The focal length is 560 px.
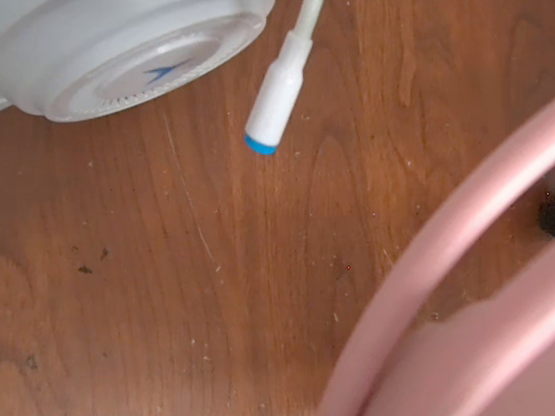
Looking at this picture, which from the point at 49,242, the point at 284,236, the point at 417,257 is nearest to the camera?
the point at 417,257

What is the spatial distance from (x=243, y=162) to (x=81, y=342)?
89mm

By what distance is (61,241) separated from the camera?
0.213 m

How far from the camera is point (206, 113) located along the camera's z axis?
0.235 metres

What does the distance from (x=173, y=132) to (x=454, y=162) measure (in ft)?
0.470

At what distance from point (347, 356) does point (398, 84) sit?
0.696 feet

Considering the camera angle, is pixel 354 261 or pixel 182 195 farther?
pixel 354 261

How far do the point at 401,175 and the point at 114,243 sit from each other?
135 mm

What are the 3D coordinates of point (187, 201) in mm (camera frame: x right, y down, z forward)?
(-35, -3, 231)

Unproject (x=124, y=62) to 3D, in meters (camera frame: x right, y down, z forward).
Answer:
(-0.040, -0.036, 0.154)

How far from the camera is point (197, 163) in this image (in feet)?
0.764

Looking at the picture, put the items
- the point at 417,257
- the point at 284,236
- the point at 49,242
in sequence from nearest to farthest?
1. the point at 417,257
2. the point at 49,242
3. the point at 284,236

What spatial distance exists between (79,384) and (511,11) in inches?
10.76

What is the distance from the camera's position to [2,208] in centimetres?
20.7

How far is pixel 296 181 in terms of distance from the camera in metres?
0.249

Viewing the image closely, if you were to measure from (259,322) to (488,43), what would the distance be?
0.185m

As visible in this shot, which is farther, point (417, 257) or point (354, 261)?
point (354, 261)

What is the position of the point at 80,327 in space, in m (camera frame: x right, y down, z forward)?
(-0.071, 0.041, 0.214)

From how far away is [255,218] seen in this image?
0.241 metres

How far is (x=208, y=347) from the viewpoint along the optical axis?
23.2 cm

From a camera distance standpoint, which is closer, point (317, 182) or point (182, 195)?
point (182, 195)

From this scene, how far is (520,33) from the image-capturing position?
30.4 centimetres

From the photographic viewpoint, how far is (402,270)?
2.91 inches
